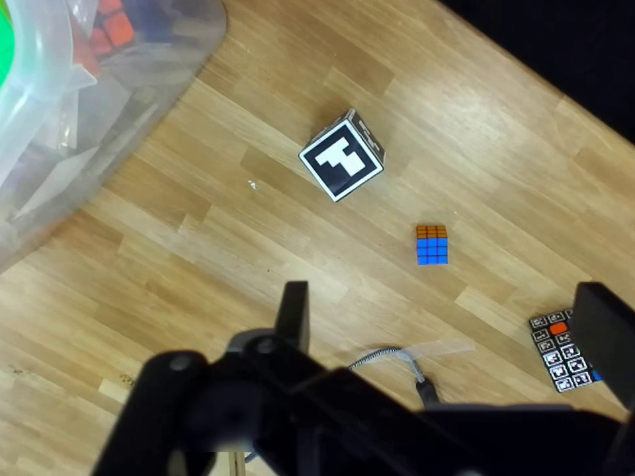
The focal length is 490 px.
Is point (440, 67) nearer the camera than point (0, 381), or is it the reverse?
The closer one is point (440, 67).
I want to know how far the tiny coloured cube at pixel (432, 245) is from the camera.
I'd say 474 mm.
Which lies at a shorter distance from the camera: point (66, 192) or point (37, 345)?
It looks like point (66, 192) is nearer.
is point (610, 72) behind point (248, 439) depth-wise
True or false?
true
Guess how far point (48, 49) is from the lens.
202 mm from the camera.
